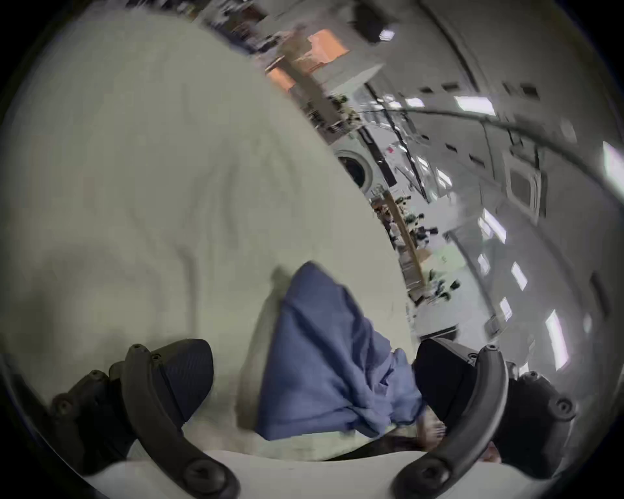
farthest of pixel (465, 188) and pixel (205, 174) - Pixel (465, 188).
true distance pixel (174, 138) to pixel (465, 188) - 327 inches.
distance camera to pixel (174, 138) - 5 inches.
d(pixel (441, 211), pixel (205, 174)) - 300 inches.
